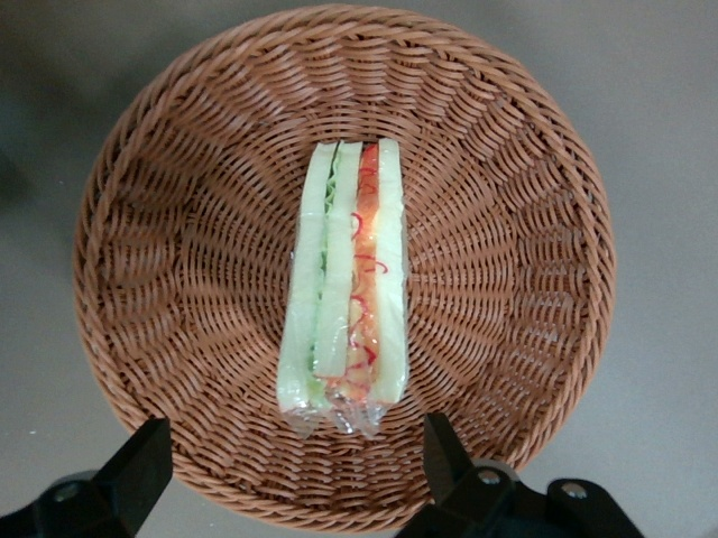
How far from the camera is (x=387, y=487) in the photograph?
0.906 feet

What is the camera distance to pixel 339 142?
247mm

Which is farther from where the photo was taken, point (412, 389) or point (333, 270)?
point (412, 389)

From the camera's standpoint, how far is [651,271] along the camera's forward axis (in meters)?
0.301

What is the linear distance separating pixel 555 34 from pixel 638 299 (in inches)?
7.33

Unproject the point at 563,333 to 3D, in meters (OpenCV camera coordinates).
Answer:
(0.120, 0.035, 0.258)

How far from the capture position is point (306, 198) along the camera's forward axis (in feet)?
0.724

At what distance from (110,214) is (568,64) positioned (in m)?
0.283

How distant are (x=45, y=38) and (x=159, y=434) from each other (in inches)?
9.79

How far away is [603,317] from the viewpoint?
0.804ft

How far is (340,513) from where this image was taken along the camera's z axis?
0.862 ft

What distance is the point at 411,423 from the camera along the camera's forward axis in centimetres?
29.8

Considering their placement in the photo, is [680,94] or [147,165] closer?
[147,165]

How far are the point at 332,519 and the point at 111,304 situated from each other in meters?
0.180

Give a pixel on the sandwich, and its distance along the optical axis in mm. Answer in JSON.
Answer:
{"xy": [343, 303], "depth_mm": 181}

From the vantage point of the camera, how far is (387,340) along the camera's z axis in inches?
6.92

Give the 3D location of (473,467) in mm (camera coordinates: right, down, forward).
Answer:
(29, 51, 114)

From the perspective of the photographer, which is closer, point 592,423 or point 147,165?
point 147,165
